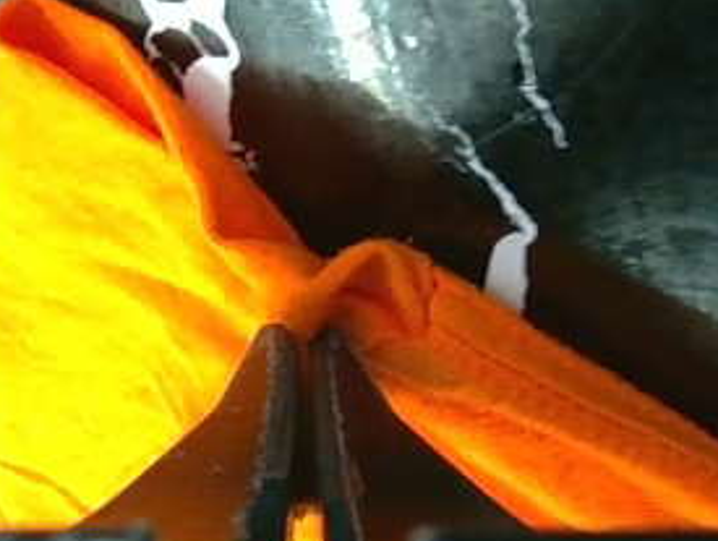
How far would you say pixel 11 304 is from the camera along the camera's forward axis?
19.5 centimetres

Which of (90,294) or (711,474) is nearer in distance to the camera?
(711,474)

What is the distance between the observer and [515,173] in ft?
0.398

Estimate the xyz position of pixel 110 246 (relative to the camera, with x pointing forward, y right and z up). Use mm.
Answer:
(166, -41, 4)

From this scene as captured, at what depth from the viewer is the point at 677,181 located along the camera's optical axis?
11.1 centimetres

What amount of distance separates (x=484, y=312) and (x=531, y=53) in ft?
0.125

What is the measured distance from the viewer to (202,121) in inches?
5.67

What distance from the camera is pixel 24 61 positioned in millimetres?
146

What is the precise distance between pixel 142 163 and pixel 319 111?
0.032 m

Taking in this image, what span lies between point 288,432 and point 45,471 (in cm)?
14.8

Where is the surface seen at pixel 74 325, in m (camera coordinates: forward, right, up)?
(0.188, -0.053, -0.010)

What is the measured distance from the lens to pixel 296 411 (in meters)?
0.111

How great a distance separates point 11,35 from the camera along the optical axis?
14.6 cm

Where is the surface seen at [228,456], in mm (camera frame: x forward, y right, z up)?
(96, -12, -17)

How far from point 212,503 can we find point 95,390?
0.123m

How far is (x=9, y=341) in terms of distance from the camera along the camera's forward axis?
0.205 metres

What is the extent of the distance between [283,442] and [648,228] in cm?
4.8

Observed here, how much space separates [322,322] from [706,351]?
4.9 cm

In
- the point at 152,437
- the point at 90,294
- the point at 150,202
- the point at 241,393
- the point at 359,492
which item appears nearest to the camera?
the point at 359,492

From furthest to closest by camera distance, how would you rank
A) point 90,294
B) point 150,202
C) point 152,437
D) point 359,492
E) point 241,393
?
1. point 152,437
2. point 90,294
3. point 150,202
4. point 241,393
5. point 359,492

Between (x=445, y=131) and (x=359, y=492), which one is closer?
(x=359, y=492)

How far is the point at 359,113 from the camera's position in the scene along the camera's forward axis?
0.418 feet
